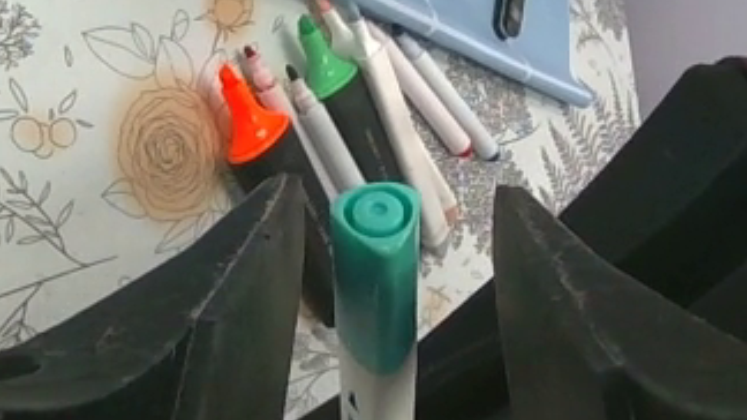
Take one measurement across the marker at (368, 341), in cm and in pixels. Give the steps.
True size ≈ 1.1 cm
Endpoints: (340, 341), (416, 341)
Apparent size = 416 - 340 = 76 px
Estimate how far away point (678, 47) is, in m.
0.604
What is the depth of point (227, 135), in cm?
29.5
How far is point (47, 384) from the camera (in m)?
0.068
